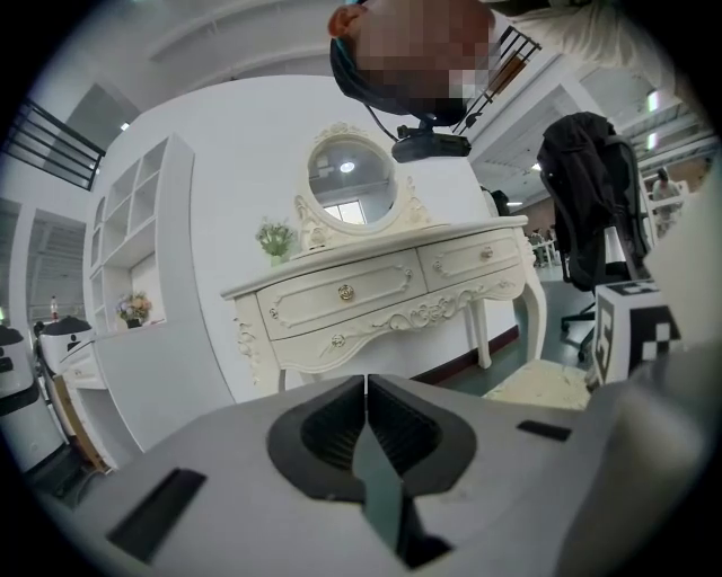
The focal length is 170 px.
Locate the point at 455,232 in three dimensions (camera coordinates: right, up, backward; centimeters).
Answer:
(24.7, 15.4, -41.0)

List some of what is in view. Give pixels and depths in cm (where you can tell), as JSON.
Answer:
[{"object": "oval mirror", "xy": [352, 179]}, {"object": "cream dressing table", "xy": [384, 296], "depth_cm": 39.6}, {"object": "seat", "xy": [549, 387]}]

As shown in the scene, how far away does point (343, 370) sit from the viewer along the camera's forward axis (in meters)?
0.825

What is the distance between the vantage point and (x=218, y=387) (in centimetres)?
66.6

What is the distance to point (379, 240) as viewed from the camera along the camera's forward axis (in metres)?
0.383

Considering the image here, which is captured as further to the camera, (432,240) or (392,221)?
(392,221)

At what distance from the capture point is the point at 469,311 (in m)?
0.934

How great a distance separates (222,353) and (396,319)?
949 mm

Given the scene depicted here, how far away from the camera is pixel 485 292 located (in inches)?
16.81

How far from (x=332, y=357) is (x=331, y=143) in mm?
1095

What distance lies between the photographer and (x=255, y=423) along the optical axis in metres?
0.050

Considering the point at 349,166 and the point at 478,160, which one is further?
the point at 478,160

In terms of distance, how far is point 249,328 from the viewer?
35.5 cm

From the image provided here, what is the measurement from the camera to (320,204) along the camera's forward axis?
2.572 feet

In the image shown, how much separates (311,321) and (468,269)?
428 millimetres

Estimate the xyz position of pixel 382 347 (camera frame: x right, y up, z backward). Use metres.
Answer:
(0.105, -0.303, -0.856)

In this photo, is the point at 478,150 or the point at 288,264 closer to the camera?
the point at 288,264

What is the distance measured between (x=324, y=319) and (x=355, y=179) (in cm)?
80.8
